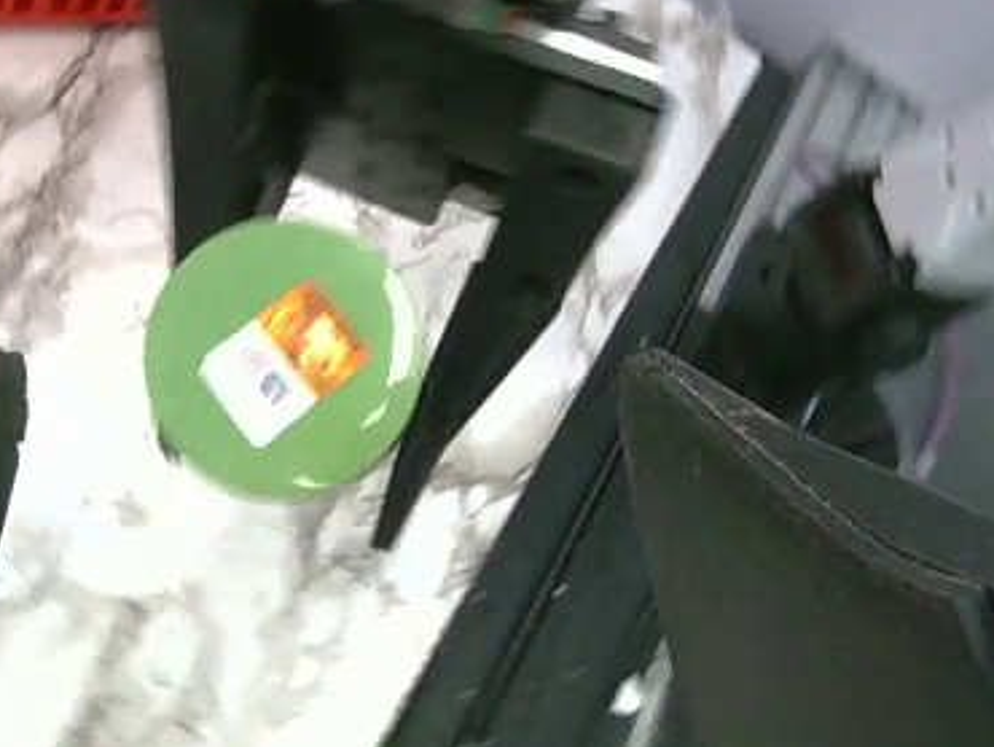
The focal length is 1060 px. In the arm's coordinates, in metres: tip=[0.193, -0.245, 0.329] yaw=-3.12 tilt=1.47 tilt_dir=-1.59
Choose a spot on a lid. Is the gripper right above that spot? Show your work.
Lid: pixel (283, 347)
Spot straight below the gripper: (249, 464)
Error right in the image ≈ 0.003 m
Error up in the image ≈ 0.018 m
Image right, in the arm's axes = (cos(yaw), sin(yaw)) = (cos(-3.12), sin(-3.12)) = (-1.000, -0.022)
Image up, in the arm's axes = (-sin(yaw), cos(yaw)) = (0.022, -1.000)
Move = error right * image right + error up * image up = 0.003 * (-1.000, -0.022) + 0.018 * (0.022, -1.000) = (-0.003, -0.018) m
Goal = tip + move = (0.193, -0.245) + (-0.003, -0.018) = (0.190, -0.263) m
Distance to move = sqrt((-0.003)^2 + (-0.018)^2) = 0.018 m
Lined up (within 0.02 m)? 0.018 < 0.02, so yes
